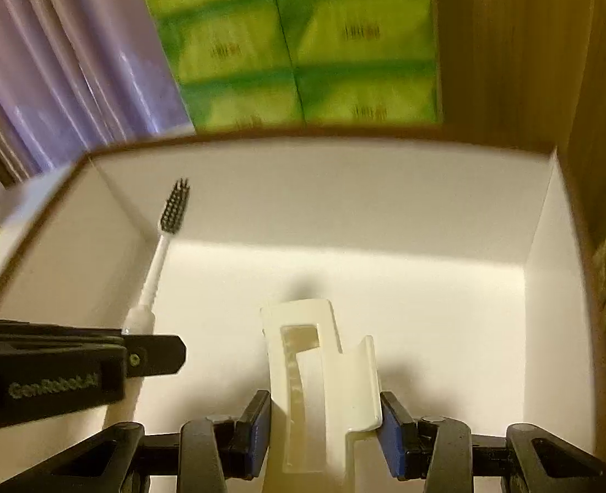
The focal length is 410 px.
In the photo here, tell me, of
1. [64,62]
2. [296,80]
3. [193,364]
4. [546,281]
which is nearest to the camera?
[546,281]

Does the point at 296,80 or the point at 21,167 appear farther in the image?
the point at 21,167

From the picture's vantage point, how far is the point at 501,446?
3.14 inches

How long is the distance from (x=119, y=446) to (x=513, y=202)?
0.245m

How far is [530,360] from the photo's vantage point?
22.2cm

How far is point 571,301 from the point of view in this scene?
0.532ft

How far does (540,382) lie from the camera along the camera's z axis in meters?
0.191

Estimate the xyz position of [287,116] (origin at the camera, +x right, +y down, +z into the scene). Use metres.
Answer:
(-0.017, -0.135, 0.411)

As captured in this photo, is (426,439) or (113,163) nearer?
(426,439)

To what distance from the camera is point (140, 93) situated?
4.245 feet

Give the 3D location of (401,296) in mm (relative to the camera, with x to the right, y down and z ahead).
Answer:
(70, 35, 286)

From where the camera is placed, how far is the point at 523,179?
0.217 m

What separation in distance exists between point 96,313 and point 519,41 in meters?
0.557

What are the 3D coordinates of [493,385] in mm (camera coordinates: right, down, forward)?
(120, 85, 229)

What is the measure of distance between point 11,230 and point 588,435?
2.143ft

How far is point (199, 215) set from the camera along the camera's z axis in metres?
0.334

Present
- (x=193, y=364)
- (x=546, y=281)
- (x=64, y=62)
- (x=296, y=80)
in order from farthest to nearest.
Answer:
(x=64, y=62) → (x=296, y=80) → (x=193, y=364) → (x=546, y=281)

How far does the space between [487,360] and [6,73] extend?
1.688 metres

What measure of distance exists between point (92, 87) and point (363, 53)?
4.078 ft

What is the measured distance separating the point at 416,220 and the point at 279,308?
15.0cm

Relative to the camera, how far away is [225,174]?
28.9cm

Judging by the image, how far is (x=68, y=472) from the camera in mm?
65

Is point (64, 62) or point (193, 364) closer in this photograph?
point (193, 364)
